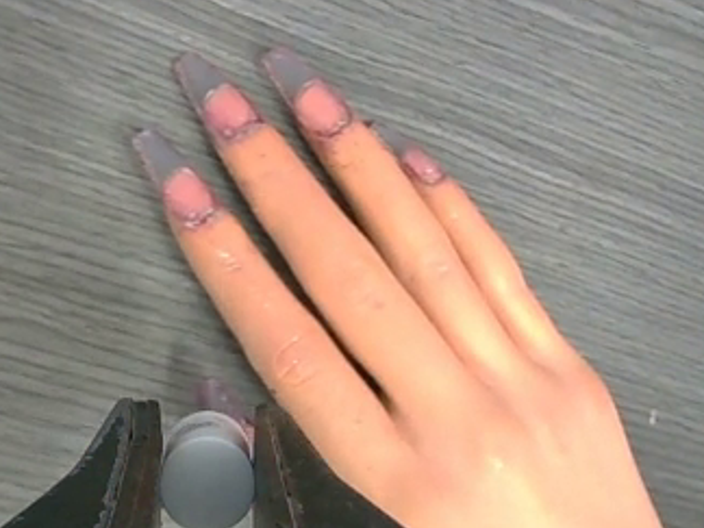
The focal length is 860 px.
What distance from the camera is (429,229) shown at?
19.6 cm

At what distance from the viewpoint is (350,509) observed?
0.309ft

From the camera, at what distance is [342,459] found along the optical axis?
0.603 ft

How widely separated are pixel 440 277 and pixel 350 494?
10.0 cm

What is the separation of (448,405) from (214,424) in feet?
0.204

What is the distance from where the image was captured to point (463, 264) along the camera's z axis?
20.3 centimetres

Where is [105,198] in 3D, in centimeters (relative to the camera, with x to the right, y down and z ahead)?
(-5.5, -1.5, 18.5)

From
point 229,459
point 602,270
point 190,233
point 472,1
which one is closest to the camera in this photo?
point 229,459

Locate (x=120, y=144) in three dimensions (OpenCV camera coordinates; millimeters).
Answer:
(-51, -26, 186)

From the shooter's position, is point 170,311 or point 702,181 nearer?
point 170,311

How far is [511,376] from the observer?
19.7cm

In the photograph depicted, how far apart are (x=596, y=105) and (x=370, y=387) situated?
3.74 inches

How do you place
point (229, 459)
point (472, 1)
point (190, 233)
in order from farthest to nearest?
1. point (472, 1)
2. point (190, 233)
3. point (229, 459)

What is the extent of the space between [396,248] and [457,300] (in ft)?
0.059

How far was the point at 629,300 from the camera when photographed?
0.238 meters

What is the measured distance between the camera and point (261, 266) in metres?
0.180

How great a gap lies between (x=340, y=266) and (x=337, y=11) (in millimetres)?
61

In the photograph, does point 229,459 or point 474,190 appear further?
point 474,190

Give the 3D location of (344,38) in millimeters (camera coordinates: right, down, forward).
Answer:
(-2, -52, 203)

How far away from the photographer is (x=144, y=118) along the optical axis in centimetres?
18.7

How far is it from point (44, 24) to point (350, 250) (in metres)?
0.081

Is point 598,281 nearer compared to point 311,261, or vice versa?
point 311,261

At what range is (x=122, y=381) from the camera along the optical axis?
19.0 centimetres
